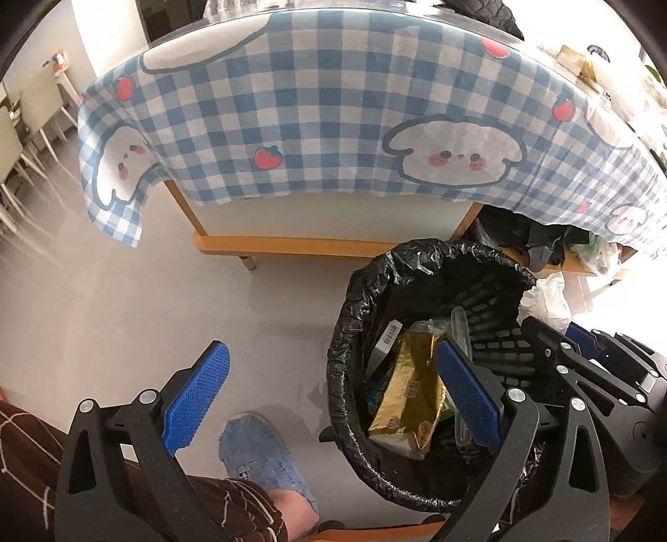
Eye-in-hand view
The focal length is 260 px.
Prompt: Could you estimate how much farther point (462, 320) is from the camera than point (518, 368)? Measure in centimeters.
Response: 7.2 cm

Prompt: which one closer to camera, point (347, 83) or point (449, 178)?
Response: point (347, 83)

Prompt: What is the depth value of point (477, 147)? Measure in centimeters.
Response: 16.6 cm

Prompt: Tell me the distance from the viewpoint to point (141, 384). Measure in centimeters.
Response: 43.7 cm

